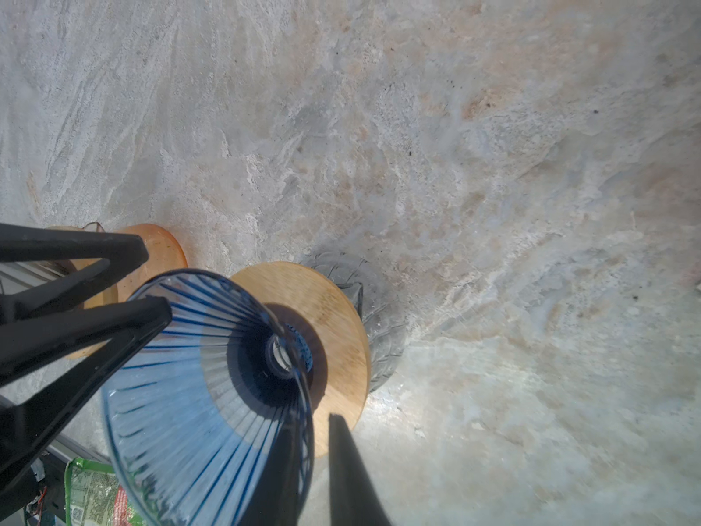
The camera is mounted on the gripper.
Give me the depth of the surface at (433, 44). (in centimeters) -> 22.5 centimeters
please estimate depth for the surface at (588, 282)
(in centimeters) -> 21.4 centimeters
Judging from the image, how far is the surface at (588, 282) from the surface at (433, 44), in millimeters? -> 187 millimeters
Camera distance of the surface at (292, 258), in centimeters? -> 26.4 centimeters
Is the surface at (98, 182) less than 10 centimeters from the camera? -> No
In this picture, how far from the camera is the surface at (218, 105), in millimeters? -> 272 millimeters
